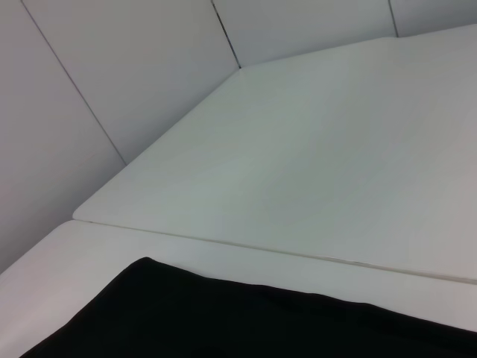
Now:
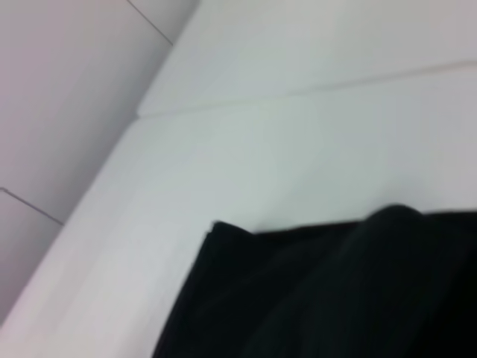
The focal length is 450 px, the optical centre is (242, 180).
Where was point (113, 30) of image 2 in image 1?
[74, 138]
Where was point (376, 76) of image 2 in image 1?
[265, 246]
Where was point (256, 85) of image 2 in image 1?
[178, 222]
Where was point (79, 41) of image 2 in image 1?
[40, 140]
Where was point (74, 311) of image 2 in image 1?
out of view
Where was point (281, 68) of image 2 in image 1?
[202, 215]
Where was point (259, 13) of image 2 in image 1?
[201, 161]
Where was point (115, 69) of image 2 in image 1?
[65, 170]
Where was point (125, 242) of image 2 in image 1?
[18, 338]
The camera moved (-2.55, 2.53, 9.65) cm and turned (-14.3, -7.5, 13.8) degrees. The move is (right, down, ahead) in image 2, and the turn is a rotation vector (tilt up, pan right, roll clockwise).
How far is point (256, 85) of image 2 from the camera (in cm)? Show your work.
Match in image 1: (178, 222)
Lens distortion: small
Corrected for the turn = (178, 222) rotated by (14.3, 7.5, -13.8) degrees = (235, 117)
Shift in y = 117 - 85 = 32 px
Pixels from centre = 117 - 180 = -63 px
Depth = (focal length * move down - pixels from centre * move ahead) / shift = (450 * 2.53 - (-63) * 9.65) / 32 = (1138.5 - (-607.95)) / 32 = 1746.45 / 32 = 54.6 cm
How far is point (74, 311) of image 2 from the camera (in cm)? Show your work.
Match in image 1: out of view, so can't triangulate
Depth ≈ 52.9 cm
